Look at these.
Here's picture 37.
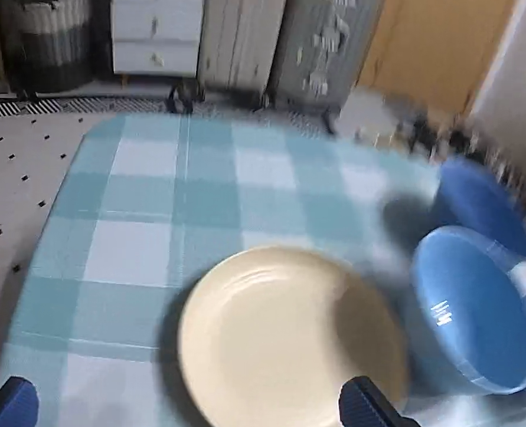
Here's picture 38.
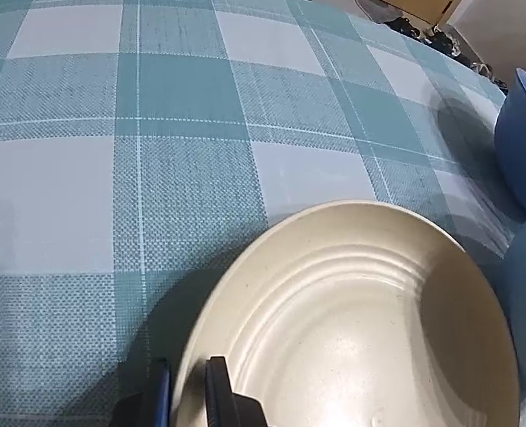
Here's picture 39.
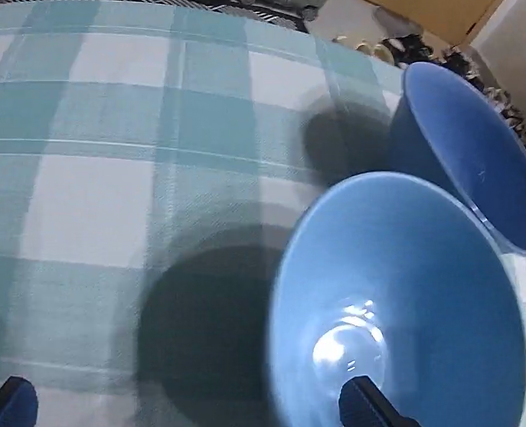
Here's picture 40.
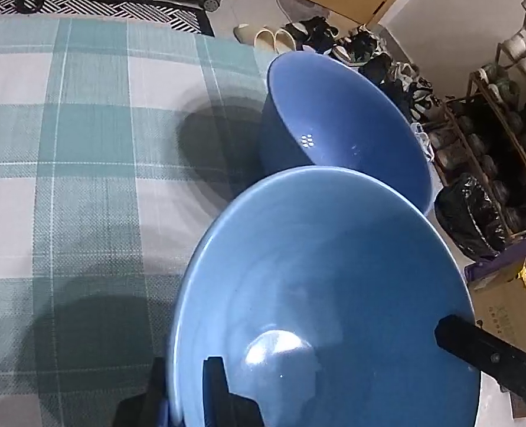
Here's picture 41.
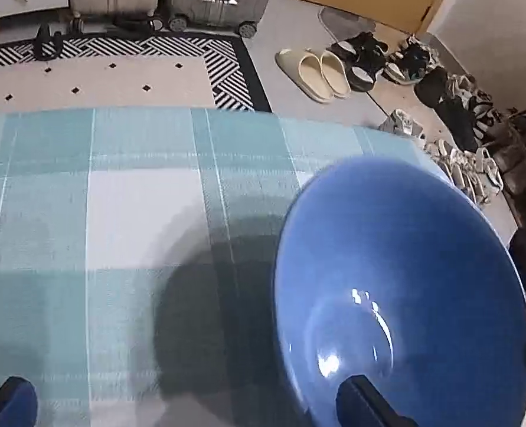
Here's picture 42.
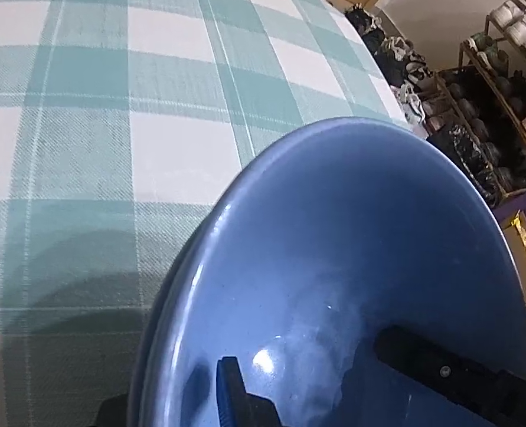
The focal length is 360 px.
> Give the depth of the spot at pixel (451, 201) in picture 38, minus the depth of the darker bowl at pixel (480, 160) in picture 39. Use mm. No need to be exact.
-49 mm
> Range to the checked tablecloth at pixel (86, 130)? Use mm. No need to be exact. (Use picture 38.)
170 mm
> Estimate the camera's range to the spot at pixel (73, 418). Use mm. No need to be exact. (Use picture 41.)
144 mm
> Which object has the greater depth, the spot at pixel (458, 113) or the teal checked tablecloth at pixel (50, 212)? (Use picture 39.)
the spot at pixel (458, 113)
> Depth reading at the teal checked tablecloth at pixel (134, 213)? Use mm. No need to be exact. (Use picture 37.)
358 mm
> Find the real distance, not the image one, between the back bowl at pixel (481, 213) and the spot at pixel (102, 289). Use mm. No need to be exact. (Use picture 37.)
504 mm
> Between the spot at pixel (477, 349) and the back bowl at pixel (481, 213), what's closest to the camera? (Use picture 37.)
the spot at pixel (477, 349)
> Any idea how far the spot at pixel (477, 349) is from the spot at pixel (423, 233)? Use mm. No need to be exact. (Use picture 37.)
176 mm
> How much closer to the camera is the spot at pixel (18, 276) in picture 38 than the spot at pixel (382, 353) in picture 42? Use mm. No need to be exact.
37 mm
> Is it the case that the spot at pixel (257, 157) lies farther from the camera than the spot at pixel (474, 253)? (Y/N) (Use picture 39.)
Y
